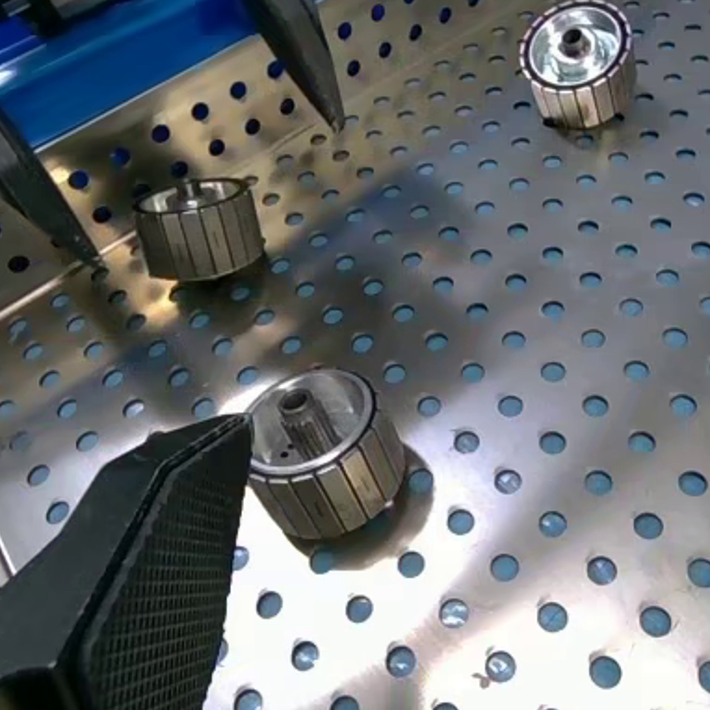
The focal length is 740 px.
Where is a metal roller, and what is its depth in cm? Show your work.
Pixel: (328, 454)
Endpoints: (281, 383), (361, 524)
Apparent size = sqrt((361 - 281)^2 + (524 - 383)^2) = 162 px
Real size: about 3.8 cm
Distance from the camera = focal length * real size / apparent size = 740 * 3.8 / 162 = 17.4 cm
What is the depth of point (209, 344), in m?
0.23
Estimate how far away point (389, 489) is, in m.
0.17
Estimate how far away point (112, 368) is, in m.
0.23
